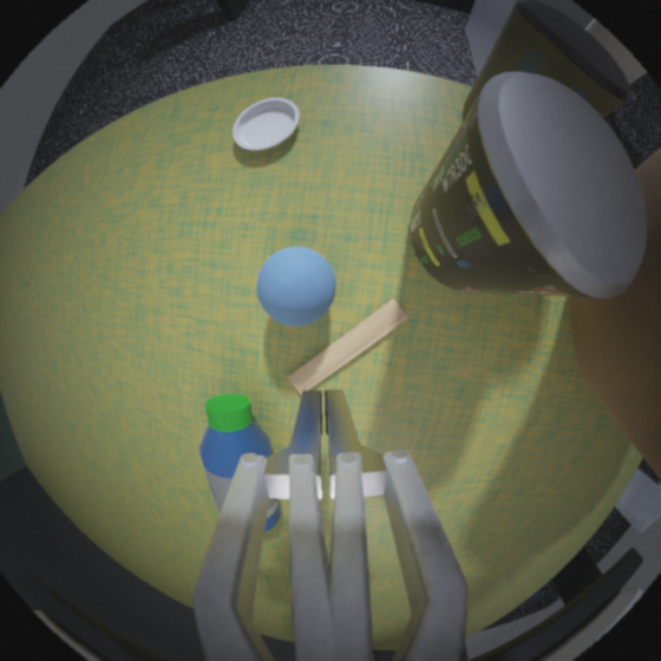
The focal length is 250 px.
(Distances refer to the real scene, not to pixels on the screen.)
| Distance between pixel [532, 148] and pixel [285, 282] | 10.6 cm |
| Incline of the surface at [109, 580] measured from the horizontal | 90 degrees |
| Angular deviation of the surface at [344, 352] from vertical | 90 degrees |
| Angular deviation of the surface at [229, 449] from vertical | 53 degrees |
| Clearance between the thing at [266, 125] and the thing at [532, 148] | 9.5 cm |
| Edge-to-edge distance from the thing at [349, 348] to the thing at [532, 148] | 2.6 cm |
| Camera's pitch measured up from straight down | 11 degrees |
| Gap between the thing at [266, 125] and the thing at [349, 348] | 13.0 cm |
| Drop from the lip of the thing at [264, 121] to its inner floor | 0.6 cm |
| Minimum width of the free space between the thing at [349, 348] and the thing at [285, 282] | 2.1 cm |
